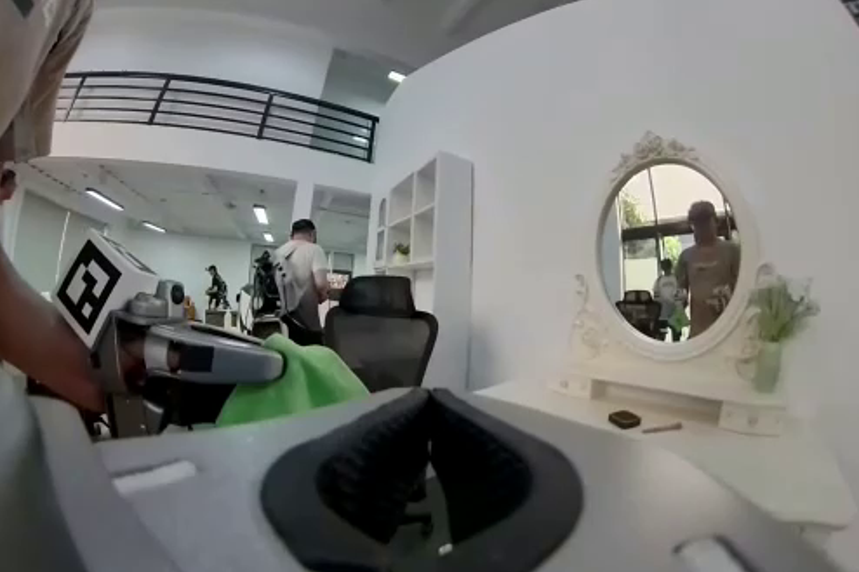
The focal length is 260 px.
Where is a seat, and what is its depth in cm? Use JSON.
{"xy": [379, 332], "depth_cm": 110.2}
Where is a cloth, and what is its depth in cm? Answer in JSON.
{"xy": [317, 379], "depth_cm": 19.1}
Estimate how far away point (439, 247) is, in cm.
143.2
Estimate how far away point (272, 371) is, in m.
0.172
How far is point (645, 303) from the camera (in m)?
0.721
